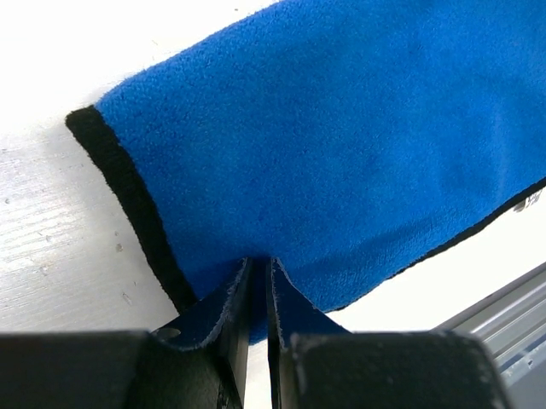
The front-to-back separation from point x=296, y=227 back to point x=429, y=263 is 6.0 centimeters.
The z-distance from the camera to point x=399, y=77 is 14.9 centimeters.
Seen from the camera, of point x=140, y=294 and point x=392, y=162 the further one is point x=392, y=162.
